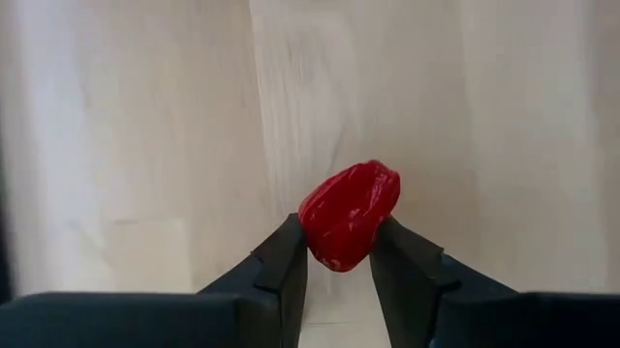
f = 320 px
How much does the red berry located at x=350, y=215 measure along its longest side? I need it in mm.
35 mm.

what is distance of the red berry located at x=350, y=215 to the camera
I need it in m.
0.093 m.

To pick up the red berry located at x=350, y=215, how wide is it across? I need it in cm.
2.3 cm.

